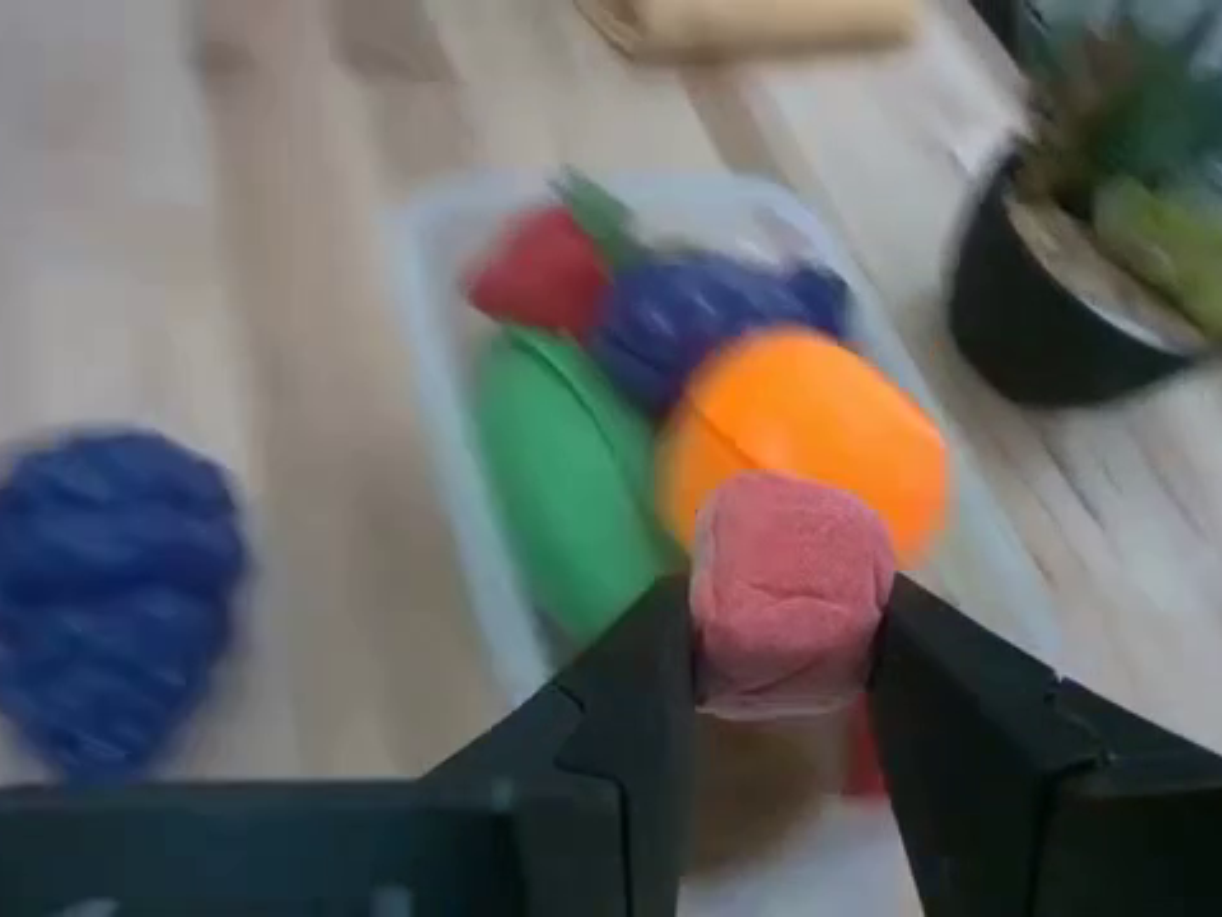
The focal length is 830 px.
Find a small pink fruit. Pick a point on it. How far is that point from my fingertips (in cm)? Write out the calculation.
Where the fingertips would meet: at (778, 606), depth ≈ 10.9 cm
Small pink fruit: at (787, 587), depth ≈ 9.3 cm
Ahead = object depth - fingertip depth = 9.3 - 10.9 = -1.6 cm
Right of the fingertips ≈ 0.0 cm
Down from the fingertips ≈ -0.5 cm
Straight-line distance = √(ahead² + right² + down²) = √((-1.6)² + 0.0² + (-0.5)²) = 1.7 cm
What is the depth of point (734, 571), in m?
0.094
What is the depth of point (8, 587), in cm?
13.3
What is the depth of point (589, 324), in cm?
18.6
